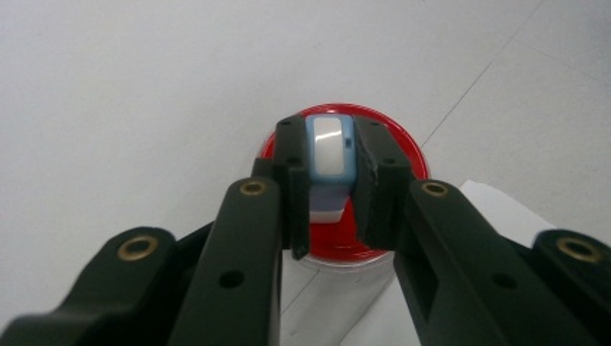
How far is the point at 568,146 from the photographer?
15.9 centimetres

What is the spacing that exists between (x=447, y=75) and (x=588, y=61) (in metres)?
0.086

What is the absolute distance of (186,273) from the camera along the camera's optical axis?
0.070m

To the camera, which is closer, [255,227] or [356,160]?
[255,227]

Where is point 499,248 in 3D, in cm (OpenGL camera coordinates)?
(3.8, -1.5, -6.0)

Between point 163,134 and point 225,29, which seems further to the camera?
point 225,29

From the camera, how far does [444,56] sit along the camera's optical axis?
189 mm

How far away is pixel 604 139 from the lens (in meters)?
0.160

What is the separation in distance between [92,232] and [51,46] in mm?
140

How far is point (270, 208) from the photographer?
2.84 inches

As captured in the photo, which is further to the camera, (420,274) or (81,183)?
(81,183)

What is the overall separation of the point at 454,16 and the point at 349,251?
179mm

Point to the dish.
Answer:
(404,147)

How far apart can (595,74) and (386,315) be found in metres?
0.187

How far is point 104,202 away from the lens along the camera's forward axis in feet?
0.489

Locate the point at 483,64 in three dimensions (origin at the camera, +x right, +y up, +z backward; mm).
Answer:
(108, 65, -186)

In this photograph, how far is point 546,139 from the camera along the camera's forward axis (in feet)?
0.527

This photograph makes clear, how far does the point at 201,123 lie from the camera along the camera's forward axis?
169 mm
